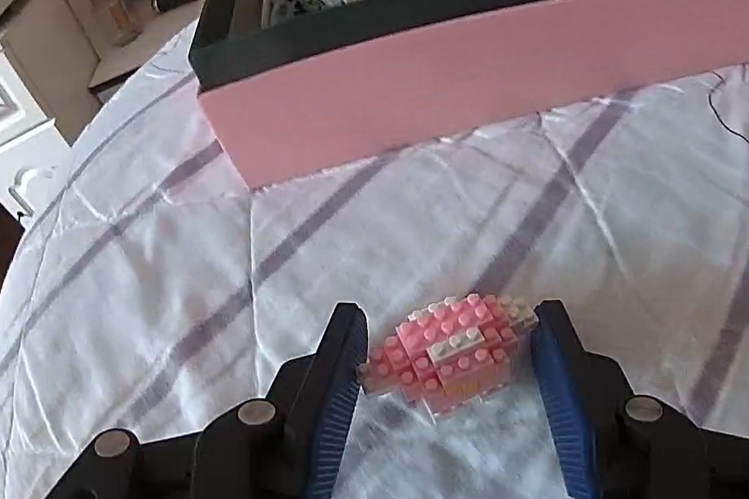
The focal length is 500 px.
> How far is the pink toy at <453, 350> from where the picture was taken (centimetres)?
Maybe 10 cm.
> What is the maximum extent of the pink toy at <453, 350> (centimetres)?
I make the pink toy at <453, 350> about 4 cm.
